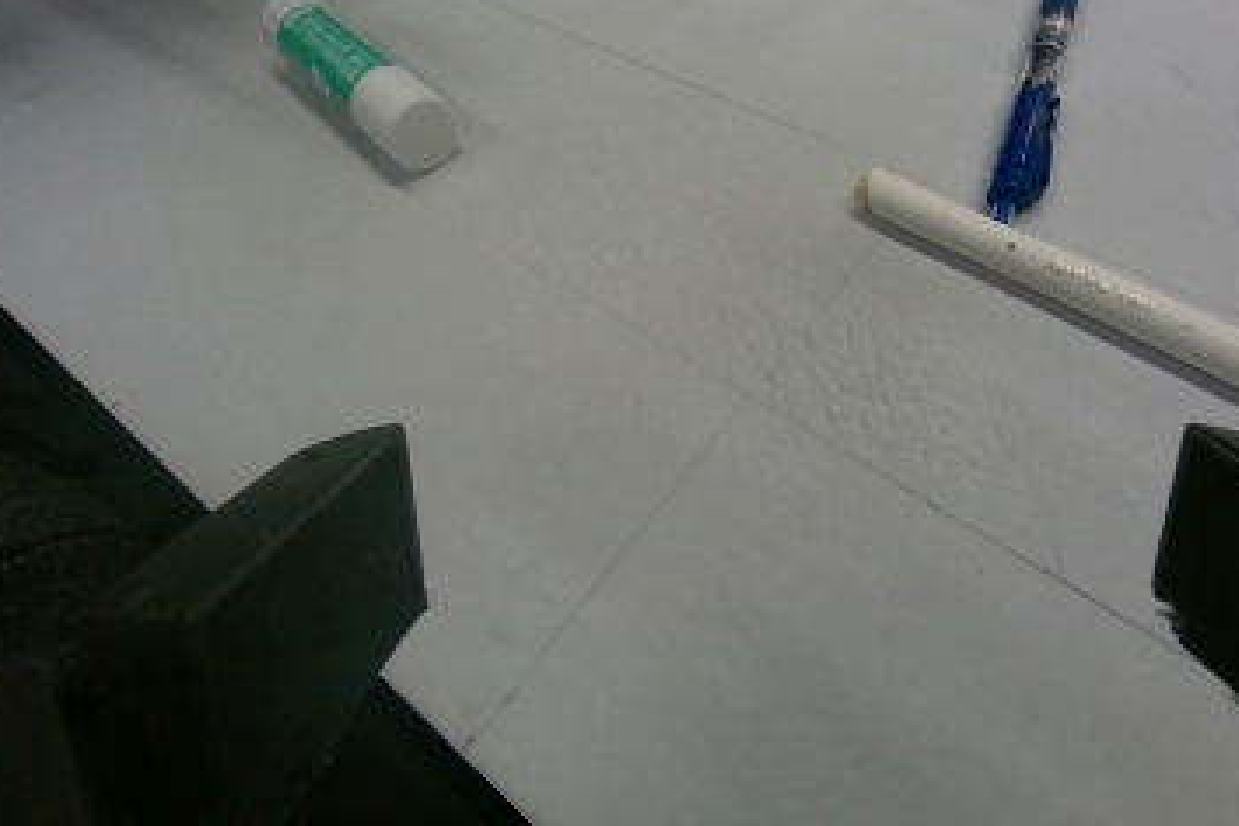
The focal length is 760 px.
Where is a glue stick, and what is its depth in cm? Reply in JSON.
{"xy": [400, 113], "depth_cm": 24.0}
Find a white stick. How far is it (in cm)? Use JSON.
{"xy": [1156, 320], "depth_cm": 19.7}
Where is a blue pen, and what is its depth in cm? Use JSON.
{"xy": [1023, 166], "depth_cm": 22.5}
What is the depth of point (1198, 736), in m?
0.16
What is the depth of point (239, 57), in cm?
30.3
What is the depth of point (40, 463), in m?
0.21
